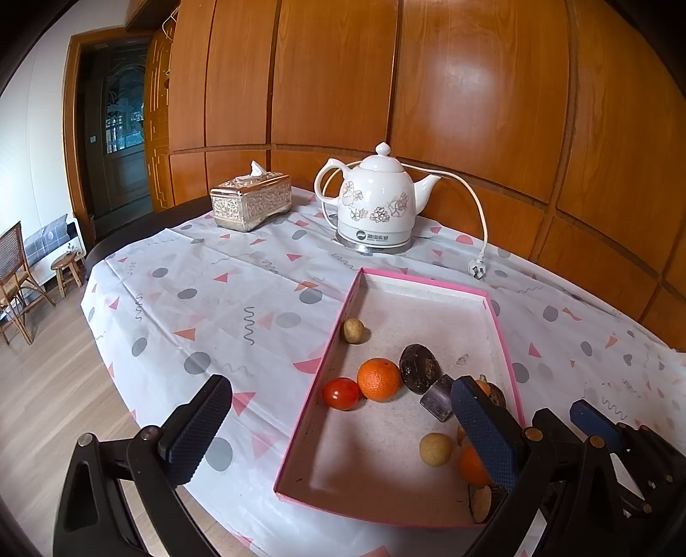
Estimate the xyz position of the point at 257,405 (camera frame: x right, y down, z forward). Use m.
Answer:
(-0.072, 0.093, 0.207)

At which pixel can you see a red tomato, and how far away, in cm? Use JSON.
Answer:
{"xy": [341, 393], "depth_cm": 20.1}

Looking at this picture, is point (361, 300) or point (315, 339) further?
point (361, 300)

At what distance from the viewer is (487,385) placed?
197 millimetres

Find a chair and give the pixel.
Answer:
(14,278)

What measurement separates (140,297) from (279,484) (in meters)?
0.337

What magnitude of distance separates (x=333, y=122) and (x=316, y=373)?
0.596 m

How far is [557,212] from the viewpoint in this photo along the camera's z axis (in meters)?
0.384

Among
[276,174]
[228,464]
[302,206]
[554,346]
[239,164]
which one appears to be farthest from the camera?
[239,164]

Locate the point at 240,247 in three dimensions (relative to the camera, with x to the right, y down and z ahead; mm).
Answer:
(-185, -94, 457)

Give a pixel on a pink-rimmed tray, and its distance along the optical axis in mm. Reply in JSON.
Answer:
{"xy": [359, 299], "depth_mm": 340}

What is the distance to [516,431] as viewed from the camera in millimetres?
63

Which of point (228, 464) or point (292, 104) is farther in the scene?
point (292, 104)

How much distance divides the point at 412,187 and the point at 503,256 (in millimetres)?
233

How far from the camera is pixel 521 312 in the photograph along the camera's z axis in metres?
0.333

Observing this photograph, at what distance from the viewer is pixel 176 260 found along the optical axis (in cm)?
40.7

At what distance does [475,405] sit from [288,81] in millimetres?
795

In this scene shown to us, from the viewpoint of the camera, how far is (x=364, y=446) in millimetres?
184

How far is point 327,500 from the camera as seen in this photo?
5.73 inches

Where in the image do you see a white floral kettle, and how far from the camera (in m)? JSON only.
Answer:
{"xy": [374, 202], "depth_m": 0.411}

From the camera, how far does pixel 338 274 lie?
1.266 feet

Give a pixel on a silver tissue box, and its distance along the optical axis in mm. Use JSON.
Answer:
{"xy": [251, 202], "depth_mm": 493}
